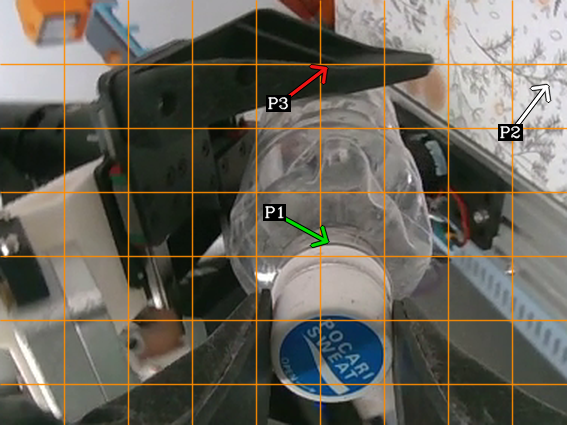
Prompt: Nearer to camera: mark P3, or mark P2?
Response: mark P3

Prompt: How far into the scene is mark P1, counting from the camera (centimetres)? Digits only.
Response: 14.7

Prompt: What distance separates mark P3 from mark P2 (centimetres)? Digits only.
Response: 24.5

